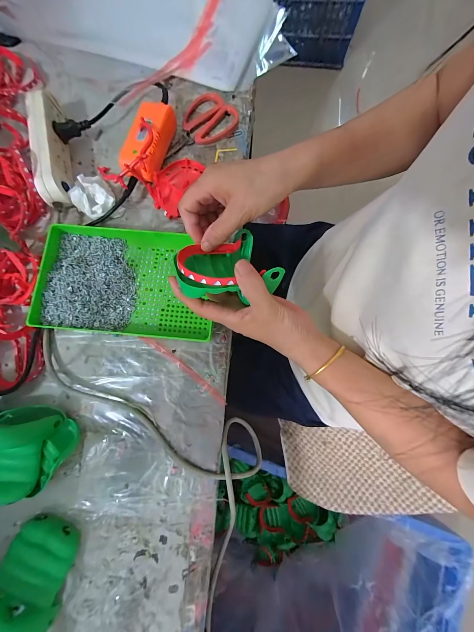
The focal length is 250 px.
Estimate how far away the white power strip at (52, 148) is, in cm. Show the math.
Opposite edges: (41, 88), (57, 203)
True size ≈ 17.5 cm
Apparent size = √((57 − 41)² + (203 − 88)²) = 116 px
Distance from the camera = focal length × true size / apparent size = 250 × 17.5 / 116 = 37.7 cm
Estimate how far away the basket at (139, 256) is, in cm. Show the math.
Opposite edges: (29, 308), (212, 324)
True size ≈ 26.1 cm
Apparent size = √((212 − 29)² + (324 − 308)²) = 184 px
Distance from the camera = focal length × true size / apparent size = 250 × 26.1 / 184 = 35.5 cm
